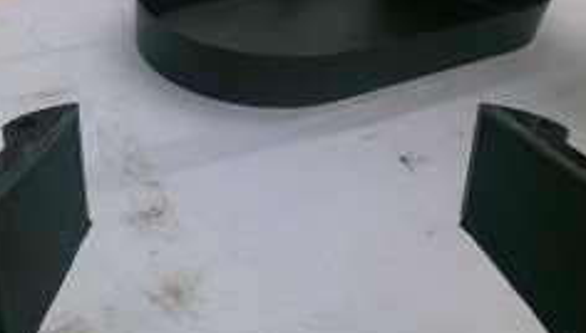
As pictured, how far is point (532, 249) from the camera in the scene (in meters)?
0.094

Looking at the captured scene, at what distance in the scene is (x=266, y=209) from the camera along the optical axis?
22.4 cm

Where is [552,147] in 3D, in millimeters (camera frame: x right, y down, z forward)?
(40, -3, 90)

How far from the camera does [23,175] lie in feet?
0.236

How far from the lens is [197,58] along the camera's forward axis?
0.268 meters

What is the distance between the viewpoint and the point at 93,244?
19.5 cm

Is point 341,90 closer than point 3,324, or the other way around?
point 3,324

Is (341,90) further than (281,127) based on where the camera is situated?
Yes

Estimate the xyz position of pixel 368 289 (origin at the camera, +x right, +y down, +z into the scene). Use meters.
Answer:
(0.026, 0.044, 0.201)

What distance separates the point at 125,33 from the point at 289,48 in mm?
104

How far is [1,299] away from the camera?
0.067 metres

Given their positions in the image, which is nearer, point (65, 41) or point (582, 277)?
point (582, 277)

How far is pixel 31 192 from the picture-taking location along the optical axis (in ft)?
0.244

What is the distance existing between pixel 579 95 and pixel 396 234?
0.193 metres

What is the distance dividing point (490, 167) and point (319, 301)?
103mm

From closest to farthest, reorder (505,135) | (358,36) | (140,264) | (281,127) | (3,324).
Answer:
(3,324)
(505,135)
(140,264)
(281,127)
(358,36)

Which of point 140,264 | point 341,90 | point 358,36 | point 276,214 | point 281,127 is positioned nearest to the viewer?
point 140,264

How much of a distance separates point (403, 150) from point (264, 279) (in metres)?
0.110

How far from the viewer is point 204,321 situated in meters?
0.179

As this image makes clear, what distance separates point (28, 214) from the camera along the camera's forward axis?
74mm

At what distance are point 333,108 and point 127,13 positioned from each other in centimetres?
16.2

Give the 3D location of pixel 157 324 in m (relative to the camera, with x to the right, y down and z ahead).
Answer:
(-0.044, 0.051, 0.175)

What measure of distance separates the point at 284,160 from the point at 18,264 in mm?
184
